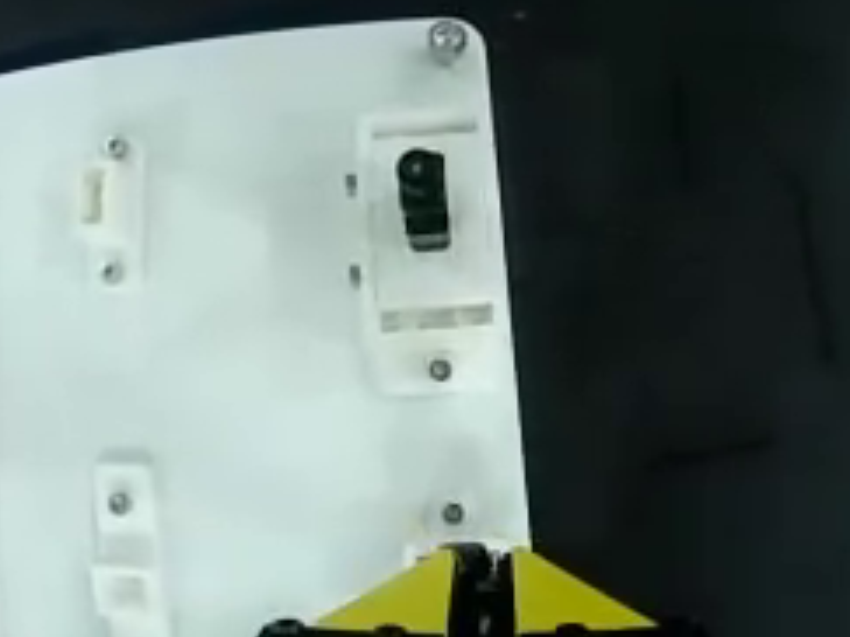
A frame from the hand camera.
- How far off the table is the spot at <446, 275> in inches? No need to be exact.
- 1 in
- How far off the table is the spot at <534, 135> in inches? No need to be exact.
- 0 in
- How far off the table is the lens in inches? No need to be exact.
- 7 in
